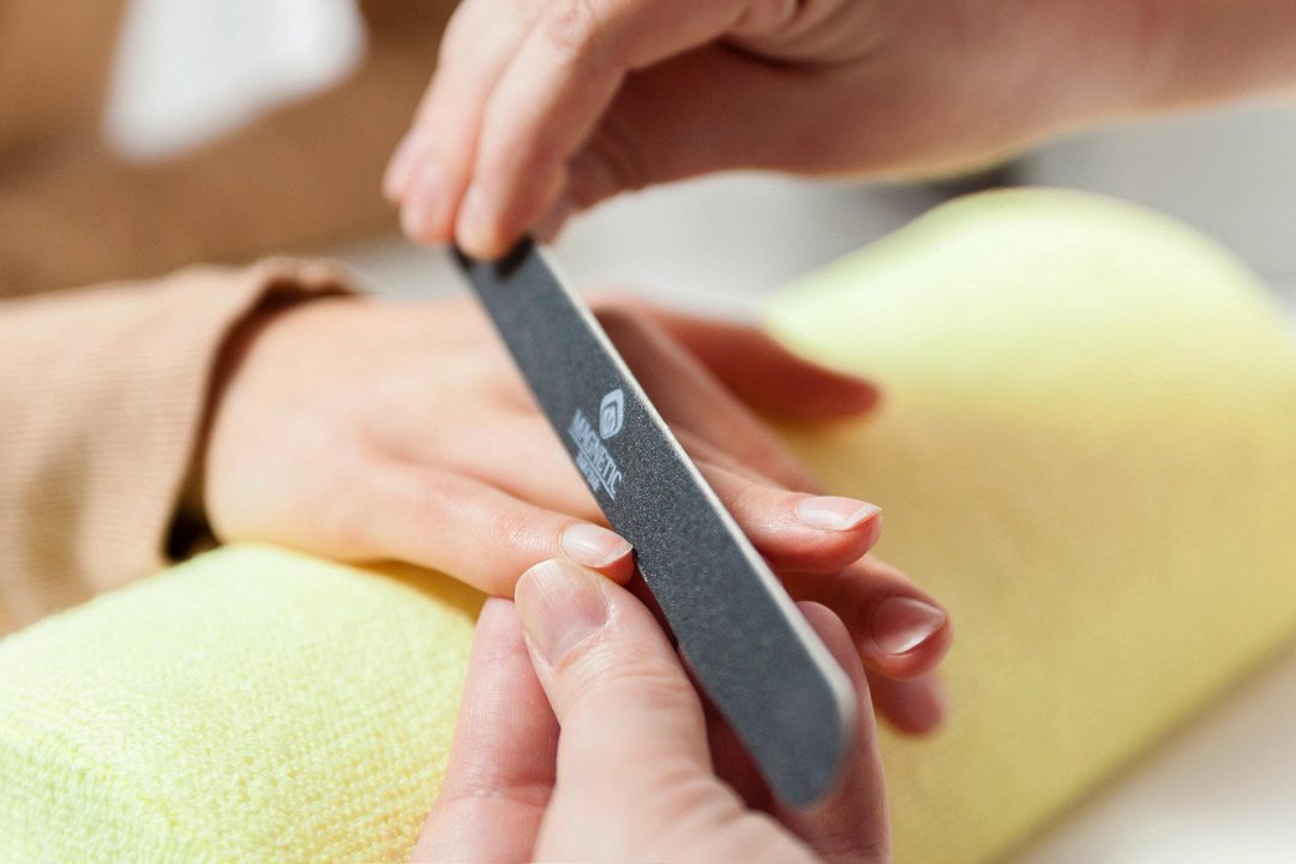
the nail file near (677,532) - width: 21mm
